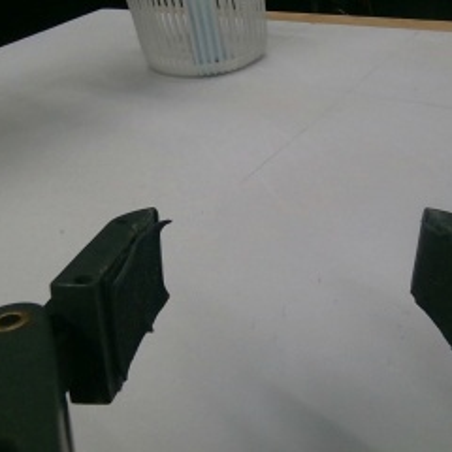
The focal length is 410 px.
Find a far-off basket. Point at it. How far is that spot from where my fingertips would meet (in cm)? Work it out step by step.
Where the fingertips would meet: pixel (287, 249), depth ≈ 11.2 cm
Far-off basket: pixel (198, 34), depth ≈ 33.8 cm
Ahead = object depth - fingertip depth = 33.8 - 11.2 = 22.6 cm
Right of the fingertips ≈ -5.6 cm
Down from the fingertips ≈ -16.5 cm
Straight-line distance = sqrt(ahead^2 + right^2 + down^2) = sqrt(22.6^2 + (-5.6)^2 + (-16.5)^2) = 28.5 cm
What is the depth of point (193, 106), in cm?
32.5
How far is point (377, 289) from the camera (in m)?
0.169
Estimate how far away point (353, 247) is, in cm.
18.8
